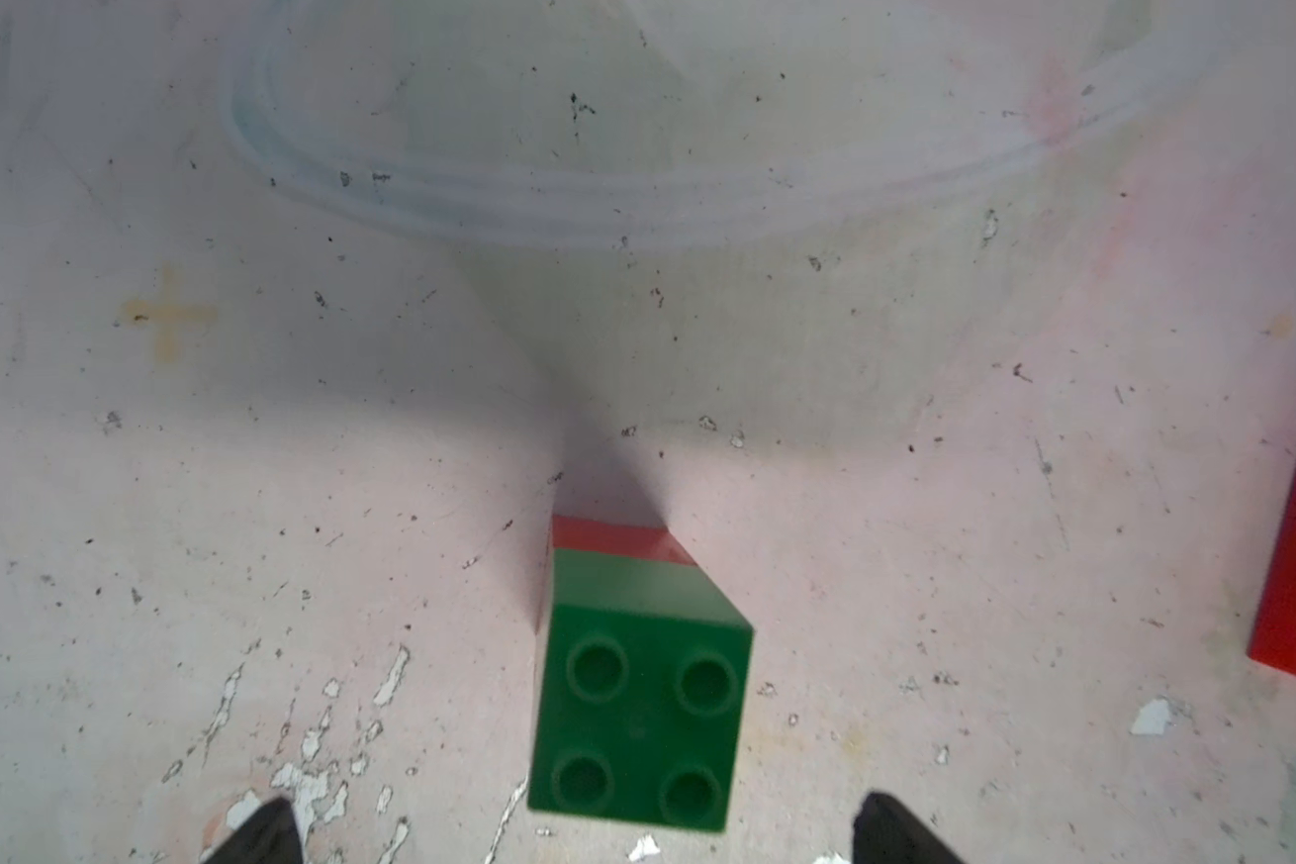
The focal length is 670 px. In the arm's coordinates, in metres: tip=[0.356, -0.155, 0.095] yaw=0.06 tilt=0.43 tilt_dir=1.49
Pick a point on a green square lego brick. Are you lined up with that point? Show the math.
Green square lego brick: at (646, 640)
Where the gripper would land: (575, 791)
Gap right in the picture ≈ 0.010 m
Gap up in the picture ≈ 0.020 m
Picture right, in the arm's axes = (cos(yaw), sin(yaw)) = (cos(0.06), sin(0.06)) = (0.998, 0.060)
Picture up, in the arm's axes = (-sin(yaw), cos(yaw)) = (-0.060, 0.998)
Move = gap right × picture right + gap up × picture up = 0.010 × (0.998, 0.060) + 0.020 × (-0.060, 0.998) = (0.009, 0.021) m
Target = tip + move = (0.356, -0.155) + (0.009, 0.021) = (0.365, -0.134) m
Length of the move = √(0.009² + 0.021²) = 0.023 m
Lined up (within 0.02 m)? 0.023 ≥ 0.02, so no
